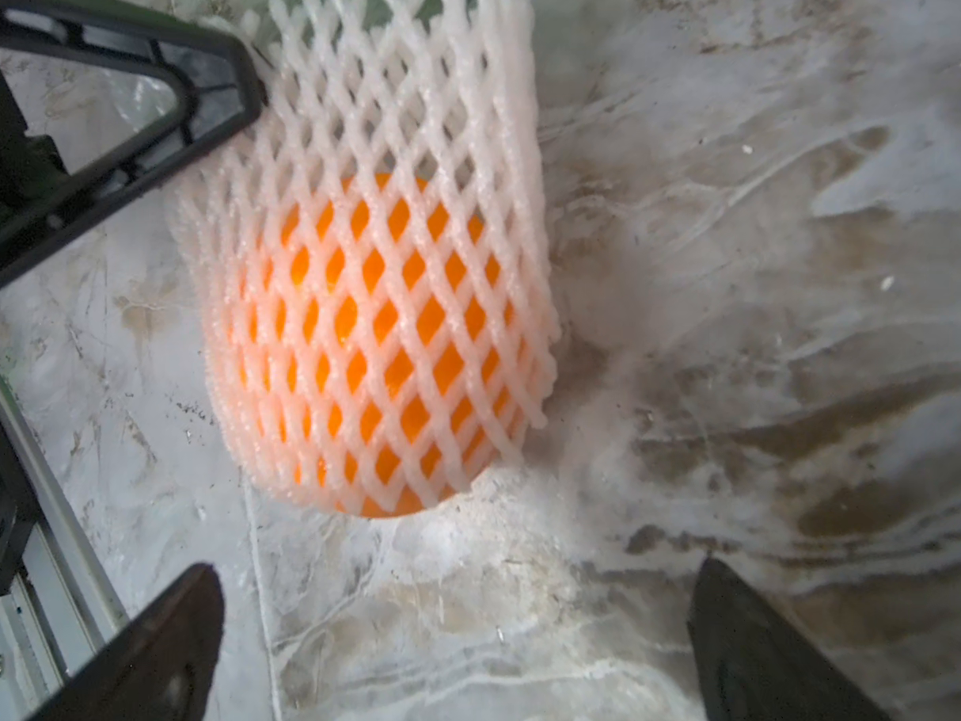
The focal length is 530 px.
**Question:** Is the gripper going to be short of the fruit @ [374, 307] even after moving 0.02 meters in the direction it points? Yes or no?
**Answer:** yes

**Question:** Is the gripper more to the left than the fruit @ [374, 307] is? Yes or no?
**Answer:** no

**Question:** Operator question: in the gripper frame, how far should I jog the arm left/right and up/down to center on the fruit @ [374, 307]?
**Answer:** left: 0.018 meters, then up: 0.035 meters

